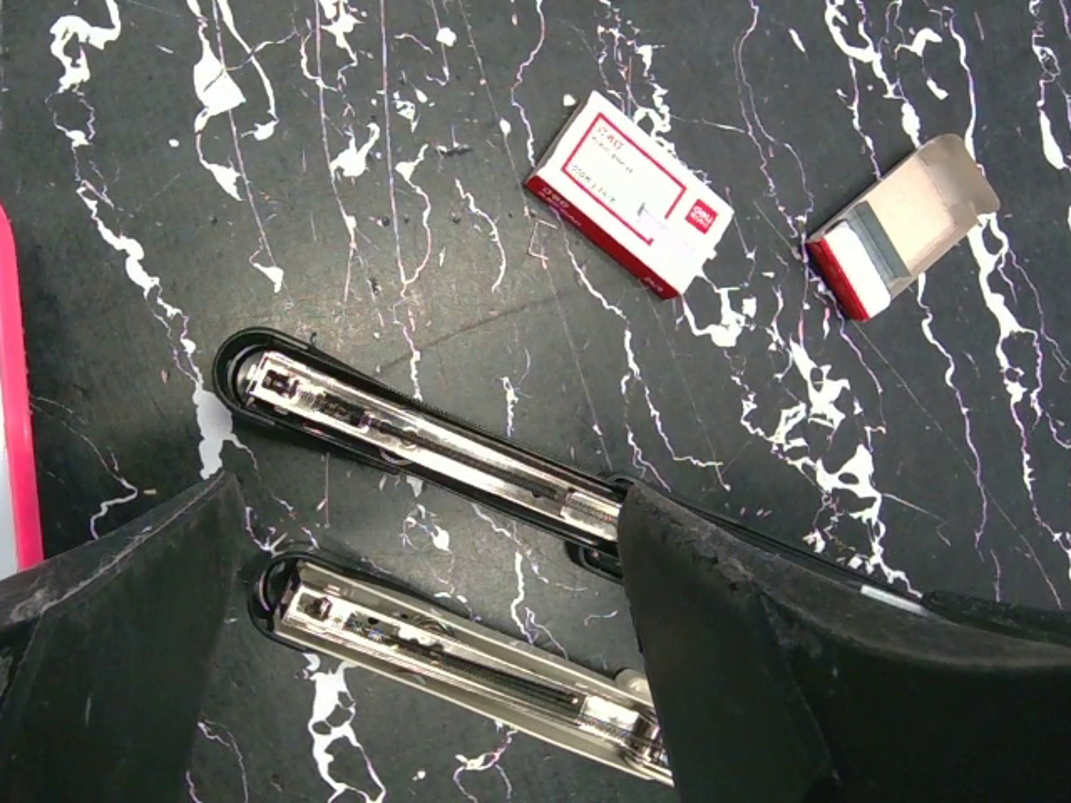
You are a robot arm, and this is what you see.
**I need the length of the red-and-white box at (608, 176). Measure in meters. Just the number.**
0.070

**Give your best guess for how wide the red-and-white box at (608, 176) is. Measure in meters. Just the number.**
0.041

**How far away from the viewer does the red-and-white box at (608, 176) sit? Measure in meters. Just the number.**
0.251

